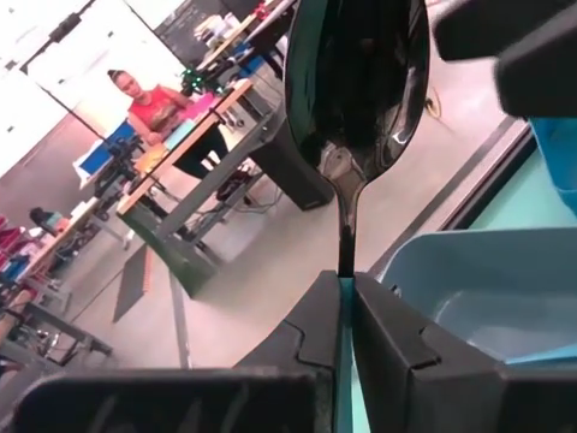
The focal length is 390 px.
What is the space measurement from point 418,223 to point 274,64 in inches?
79.32

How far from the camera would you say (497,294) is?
13.63 inches

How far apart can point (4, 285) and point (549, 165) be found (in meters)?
3.645

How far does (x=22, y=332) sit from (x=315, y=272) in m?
2.460

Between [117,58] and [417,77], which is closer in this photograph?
[417,77]

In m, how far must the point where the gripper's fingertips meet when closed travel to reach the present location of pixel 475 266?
0.284

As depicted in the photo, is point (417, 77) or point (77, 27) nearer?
point (417, 77)

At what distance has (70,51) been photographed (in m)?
3.248

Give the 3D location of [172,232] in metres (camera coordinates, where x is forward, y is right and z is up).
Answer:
(3.020, -0.878, -0.125)

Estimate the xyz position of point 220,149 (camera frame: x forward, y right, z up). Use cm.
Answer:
(303.5, -51.6, 51.2)

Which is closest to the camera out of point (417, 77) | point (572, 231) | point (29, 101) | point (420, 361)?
point (420, 361)

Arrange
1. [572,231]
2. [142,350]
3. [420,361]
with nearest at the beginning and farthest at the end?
1. [420,361]
2. [572,231]
3. [142,350]

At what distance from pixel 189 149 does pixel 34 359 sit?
178.7 cm

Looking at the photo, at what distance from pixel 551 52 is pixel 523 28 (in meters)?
0.040

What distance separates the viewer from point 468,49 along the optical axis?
0.339ft

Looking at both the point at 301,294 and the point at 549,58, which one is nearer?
the point at 549,58

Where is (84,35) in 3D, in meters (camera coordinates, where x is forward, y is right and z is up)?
(3.276, -1.664, 1.483)

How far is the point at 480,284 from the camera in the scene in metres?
0.357

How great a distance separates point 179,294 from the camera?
312.9 cm

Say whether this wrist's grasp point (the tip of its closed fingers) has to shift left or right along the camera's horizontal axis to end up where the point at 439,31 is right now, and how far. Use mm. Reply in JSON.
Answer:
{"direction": "right", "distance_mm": 25}

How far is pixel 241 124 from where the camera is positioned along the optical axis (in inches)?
118.41

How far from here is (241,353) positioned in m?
2.071

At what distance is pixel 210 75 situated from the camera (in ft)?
10.006

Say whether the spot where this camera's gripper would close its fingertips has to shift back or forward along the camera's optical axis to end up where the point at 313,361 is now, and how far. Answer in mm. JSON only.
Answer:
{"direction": "back", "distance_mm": 50}

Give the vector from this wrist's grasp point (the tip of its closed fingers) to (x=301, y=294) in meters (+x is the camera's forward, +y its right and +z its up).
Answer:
(1.979, 0.055, -0.396)

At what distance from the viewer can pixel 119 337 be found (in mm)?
3349

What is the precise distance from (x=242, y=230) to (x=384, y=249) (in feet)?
5.042
